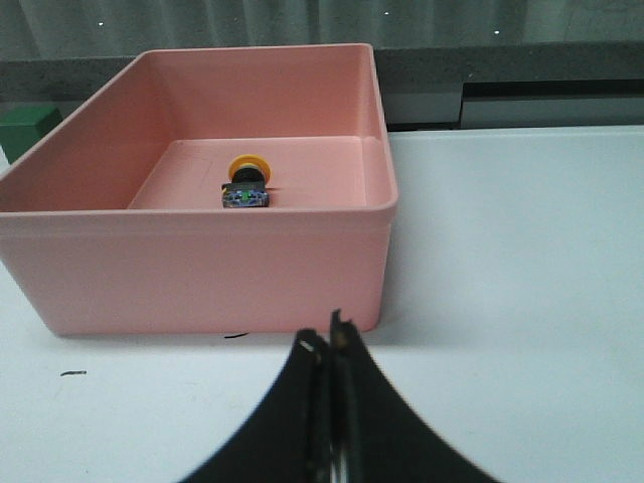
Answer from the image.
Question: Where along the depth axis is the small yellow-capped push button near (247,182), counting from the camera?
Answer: 428mm

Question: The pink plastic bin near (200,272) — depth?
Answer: 287mm

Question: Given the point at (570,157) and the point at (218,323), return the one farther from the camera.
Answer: the point at (570,157)

